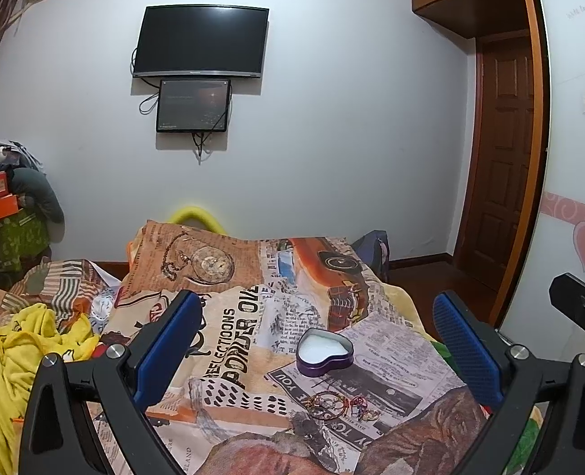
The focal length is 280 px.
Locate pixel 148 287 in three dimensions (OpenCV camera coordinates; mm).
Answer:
(-379, 136, 649)

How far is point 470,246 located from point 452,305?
2291 mm

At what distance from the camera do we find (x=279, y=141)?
151.1cm

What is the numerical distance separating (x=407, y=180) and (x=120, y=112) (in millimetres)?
1920

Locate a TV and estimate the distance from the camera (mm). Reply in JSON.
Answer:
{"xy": [201, 41], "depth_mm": 1135}

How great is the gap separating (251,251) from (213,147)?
0.763 m

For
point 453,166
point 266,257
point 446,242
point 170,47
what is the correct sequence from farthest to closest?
point 446,242 → point 453,166 → point 170,47 → point 266,257

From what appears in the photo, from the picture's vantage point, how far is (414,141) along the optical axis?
1.736 m

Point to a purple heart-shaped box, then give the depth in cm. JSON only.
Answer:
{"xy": [325, 351], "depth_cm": 45.7}

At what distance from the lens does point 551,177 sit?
2.547 ft

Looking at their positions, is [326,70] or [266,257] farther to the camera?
[326,70]

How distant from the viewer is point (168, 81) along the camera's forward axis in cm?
116.9

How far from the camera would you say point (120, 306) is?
60.1 centimetres

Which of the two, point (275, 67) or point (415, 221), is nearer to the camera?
point (275, 67)

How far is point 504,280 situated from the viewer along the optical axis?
103.6 centimetres

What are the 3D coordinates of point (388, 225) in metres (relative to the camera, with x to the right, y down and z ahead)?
(0.696, -0.079, 1.919)

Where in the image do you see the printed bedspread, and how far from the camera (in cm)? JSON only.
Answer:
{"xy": [244, 329], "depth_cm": 51.3}

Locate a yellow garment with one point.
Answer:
[24, 356]

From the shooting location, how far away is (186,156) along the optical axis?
1.408m

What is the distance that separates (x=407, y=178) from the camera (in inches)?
71.83

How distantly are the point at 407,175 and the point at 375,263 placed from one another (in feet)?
2.312
